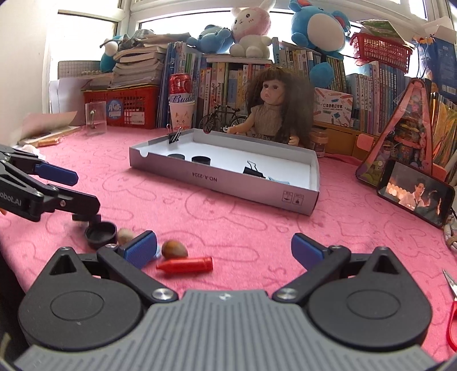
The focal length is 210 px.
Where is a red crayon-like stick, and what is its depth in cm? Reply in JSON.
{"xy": [185, 265], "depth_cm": 15.7}
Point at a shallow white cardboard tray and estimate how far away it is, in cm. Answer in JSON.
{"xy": [222, 183], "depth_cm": 28.6}
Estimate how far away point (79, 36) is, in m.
0.589
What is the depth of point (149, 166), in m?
0.325
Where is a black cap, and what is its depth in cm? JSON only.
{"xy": [100, 233], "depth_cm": 17.9}
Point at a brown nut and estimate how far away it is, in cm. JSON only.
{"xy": [174, 249], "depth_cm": 16.5}
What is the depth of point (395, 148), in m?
0.327
